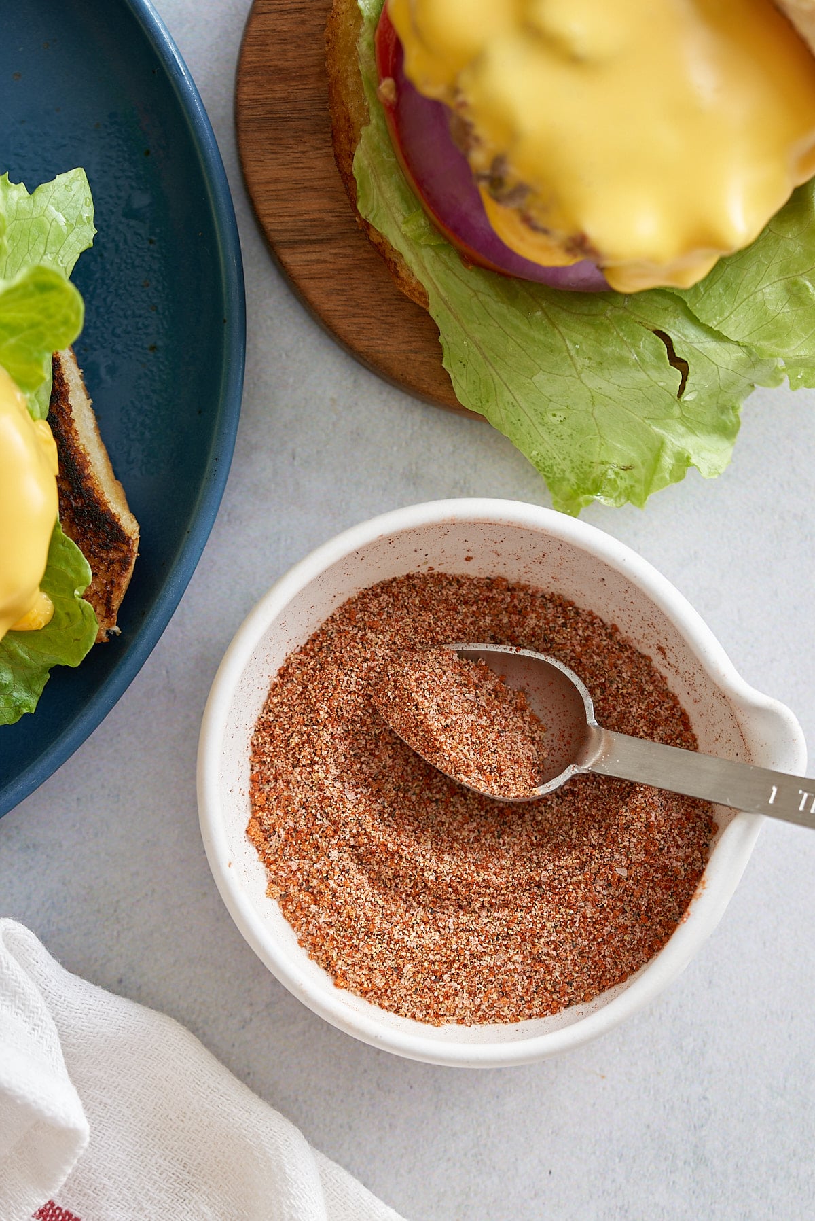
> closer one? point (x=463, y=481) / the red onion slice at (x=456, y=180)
The red onion slice at (x=456, y=180).
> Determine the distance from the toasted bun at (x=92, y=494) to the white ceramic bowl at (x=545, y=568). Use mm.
Approx. 84 mm.
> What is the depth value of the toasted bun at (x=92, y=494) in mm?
Approx. 259 mm.
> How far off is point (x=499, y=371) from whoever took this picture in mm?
Approx. 246 mm.
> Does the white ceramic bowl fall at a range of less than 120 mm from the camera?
No.
